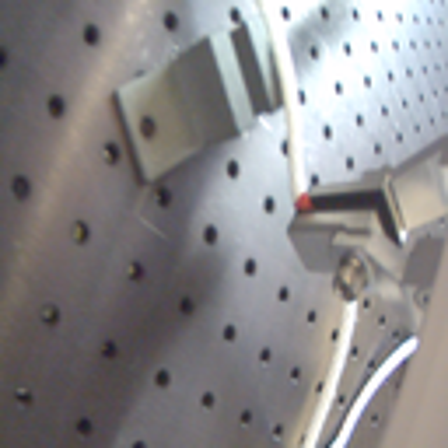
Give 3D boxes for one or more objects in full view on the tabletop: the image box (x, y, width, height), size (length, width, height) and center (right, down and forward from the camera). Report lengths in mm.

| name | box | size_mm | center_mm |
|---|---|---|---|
| gray metal bracket | [116, 18, 164, 164] | [53, 29, 28] | [-9, -35, 133] |

